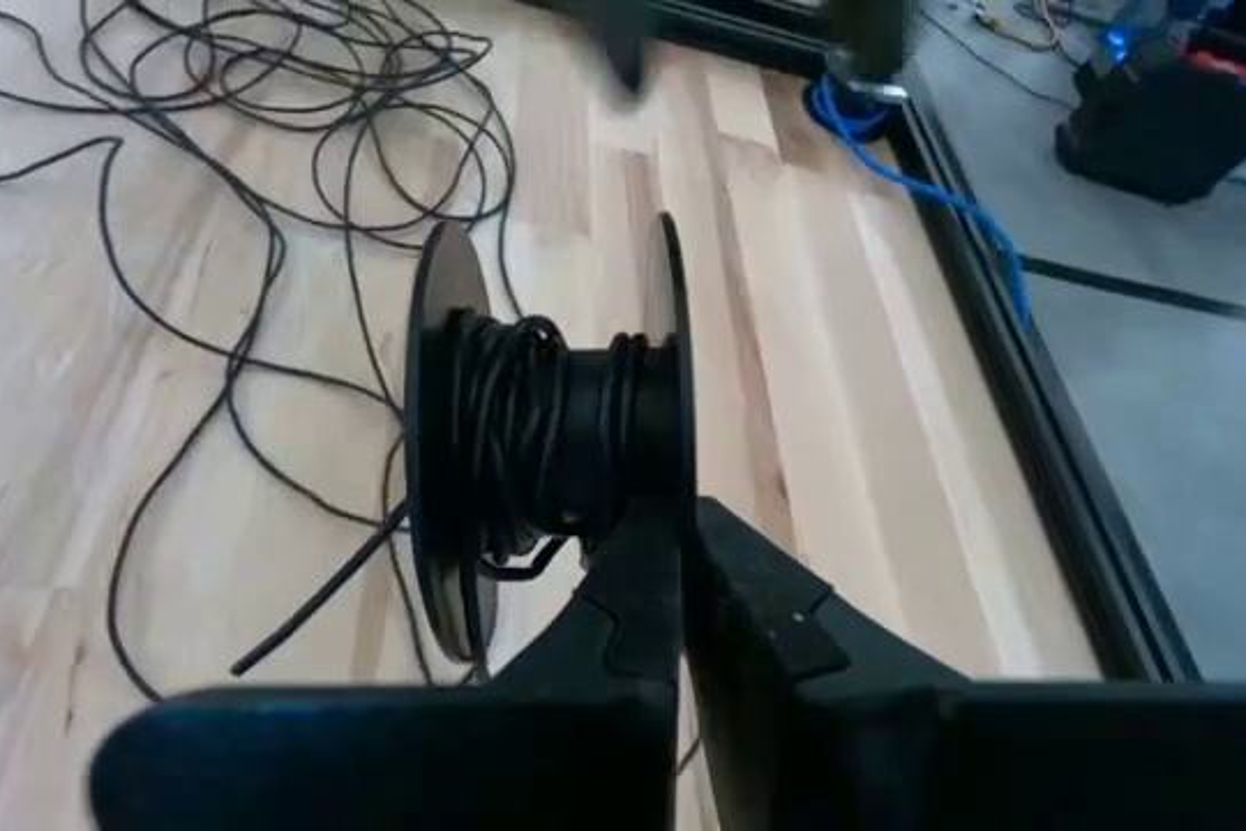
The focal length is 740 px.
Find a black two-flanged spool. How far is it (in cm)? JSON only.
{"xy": [548, 425], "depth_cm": 11.4}
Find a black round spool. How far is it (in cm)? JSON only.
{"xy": [451, 292], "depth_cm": 12.6}
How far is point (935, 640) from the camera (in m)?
0.312
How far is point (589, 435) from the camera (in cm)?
11.5
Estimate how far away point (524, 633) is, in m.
0.267
